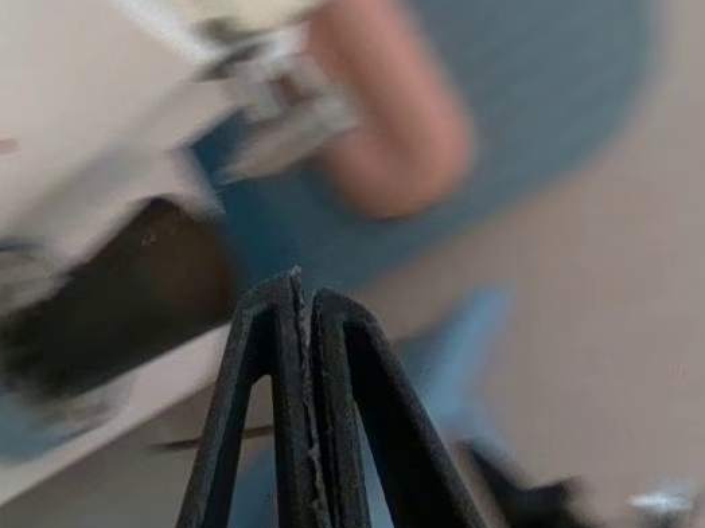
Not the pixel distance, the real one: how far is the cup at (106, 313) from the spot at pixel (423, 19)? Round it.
3 feet
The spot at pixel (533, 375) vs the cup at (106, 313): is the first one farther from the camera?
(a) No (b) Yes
(b)
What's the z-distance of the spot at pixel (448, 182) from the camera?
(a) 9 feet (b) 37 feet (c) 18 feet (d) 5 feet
(d)
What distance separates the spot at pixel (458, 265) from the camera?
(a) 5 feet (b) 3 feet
(a)
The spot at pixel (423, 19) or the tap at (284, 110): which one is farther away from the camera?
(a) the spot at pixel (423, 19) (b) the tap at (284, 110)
(a)
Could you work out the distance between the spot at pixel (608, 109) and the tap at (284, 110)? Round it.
3 feet
